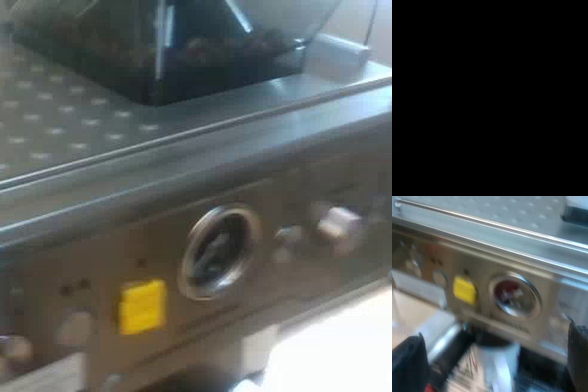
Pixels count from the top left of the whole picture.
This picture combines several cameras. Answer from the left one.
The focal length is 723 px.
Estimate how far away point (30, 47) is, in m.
0.387
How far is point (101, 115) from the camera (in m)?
0.309
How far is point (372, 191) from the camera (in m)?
0.342
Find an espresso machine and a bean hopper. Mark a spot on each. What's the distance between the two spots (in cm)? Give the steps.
Espresso machine: at (67, 266), depth ≈ 25.0 cm
Bean hopper: at (187, 32), depth ≈ 31.2 cm
Offset across the image ≈ 11.3 cm
Depth offset = 31.2 − 25.0 = 6.2 cm
Total distance = √(offset across the image² + depth offset²) = √(11.3² + 6.2²) = 12.9 cm
